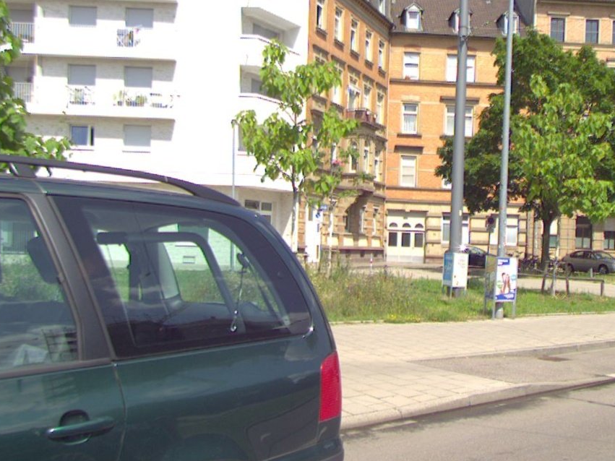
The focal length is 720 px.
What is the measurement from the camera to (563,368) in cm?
957

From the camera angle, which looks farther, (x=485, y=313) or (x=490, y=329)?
(x=485, y=313)

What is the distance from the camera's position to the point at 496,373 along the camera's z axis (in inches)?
334

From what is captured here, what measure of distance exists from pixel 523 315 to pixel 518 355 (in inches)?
184

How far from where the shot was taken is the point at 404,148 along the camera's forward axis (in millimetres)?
50664

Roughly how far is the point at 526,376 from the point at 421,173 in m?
43.0

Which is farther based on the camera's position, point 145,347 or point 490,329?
point 490,329

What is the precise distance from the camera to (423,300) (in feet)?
55.5

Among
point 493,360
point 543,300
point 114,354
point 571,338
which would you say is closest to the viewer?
point 114,354

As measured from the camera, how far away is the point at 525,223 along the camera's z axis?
1993 inches

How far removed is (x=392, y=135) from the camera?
1997 inches

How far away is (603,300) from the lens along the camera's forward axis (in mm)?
19764

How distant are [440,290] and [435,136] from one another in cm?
3166

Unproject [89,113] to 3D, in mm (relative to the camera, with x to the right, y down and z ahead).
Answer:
(-10440, -5380, 35365)

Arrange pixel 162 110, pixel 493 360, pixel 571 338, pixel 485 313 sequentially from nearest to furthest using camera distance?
pixel 493 360 → pixel 571 338 → pixel 485 313 → pixel 162 110

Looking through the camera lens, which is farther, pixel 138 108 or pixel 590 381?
pixel 138 108

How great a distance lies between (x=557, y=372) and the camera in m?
8.96

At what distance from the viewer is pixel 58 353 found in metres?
3.51

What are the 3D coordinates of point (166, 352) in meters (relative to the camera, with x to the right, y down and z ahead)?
(-0.77, 0.66, 4.00)

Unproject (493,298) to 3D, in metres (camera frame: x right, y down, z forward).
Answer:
(3.87, 1.34, 14.60)

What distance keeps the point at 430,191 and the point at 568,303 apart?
32.9m

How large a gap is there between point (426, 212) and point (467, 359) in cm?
4179

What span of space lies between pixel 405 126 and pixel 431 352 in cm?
4242
